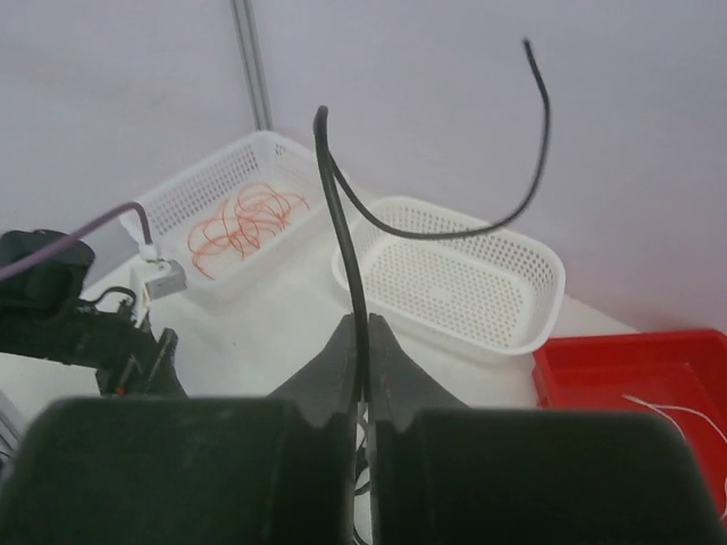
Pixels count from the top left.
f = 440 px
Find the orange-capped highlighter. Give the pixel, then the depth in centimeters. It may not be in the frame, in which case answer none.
none
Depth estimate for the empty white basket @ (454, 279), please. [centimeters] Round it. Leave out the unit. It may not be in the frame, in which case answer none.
80
